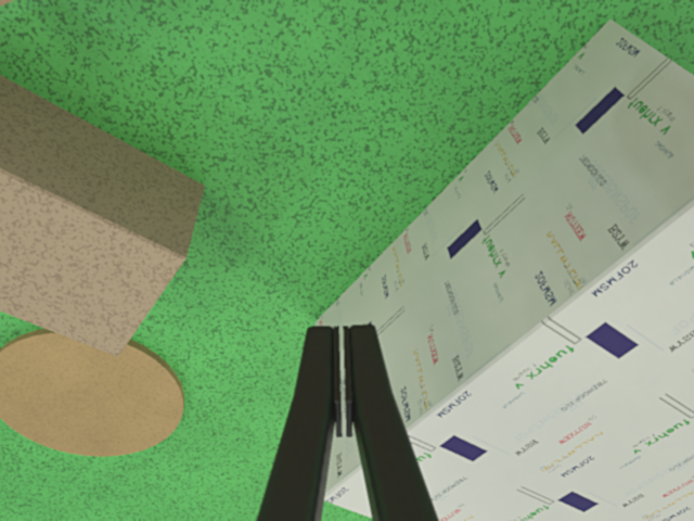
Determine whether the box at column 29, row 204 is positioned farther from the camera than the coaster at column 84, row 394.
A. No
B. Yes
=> A. No
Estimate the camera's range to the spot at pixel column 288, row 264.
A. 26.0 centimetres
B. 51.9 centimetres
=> A. 26.0 centimetres
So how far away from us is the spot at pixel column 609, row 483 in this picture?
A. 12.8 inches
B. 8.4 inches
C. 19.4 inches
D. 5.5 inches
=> B. 8.4 inches
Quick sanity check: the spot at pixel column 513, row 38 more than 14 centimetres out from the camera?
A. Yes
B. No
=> A. Yes
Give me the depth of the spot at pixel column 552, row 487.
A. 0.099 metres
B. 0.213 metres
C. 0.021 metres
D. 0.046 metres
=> B. 0.213 metres
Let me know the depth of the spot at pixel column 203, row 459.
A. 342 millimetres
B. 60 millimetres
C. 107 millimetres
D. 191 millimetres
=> A. 342 millimetres
